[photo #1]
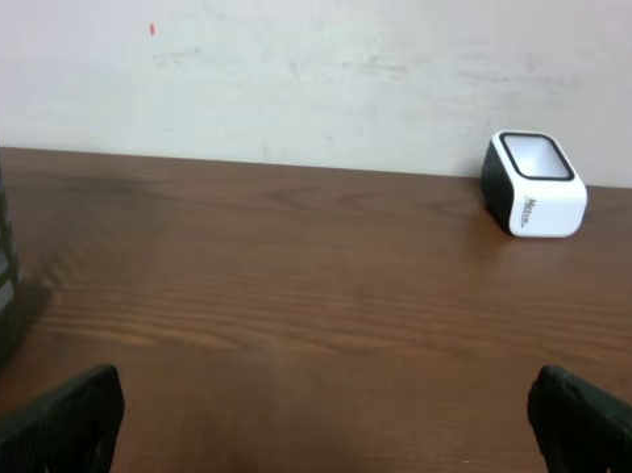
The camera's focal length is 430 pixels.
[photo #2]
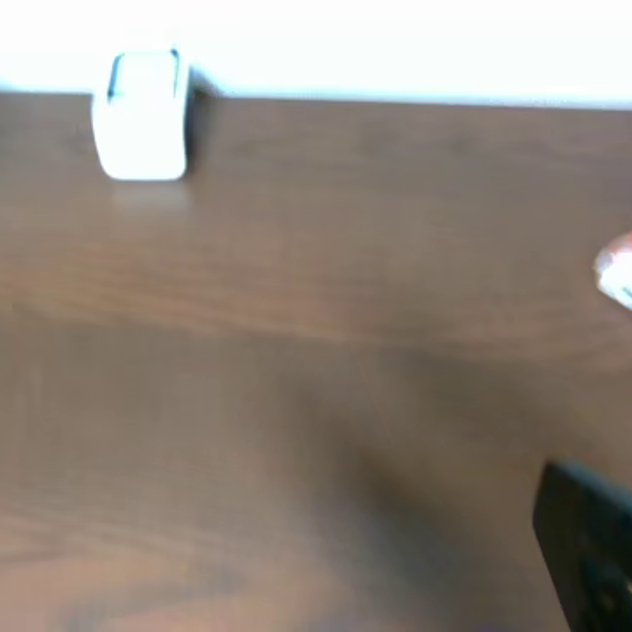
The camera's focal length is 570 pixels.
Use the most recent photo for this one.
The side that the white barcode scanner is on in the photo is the left.
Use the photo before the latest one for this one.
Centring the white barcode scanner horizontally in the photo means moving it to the left.
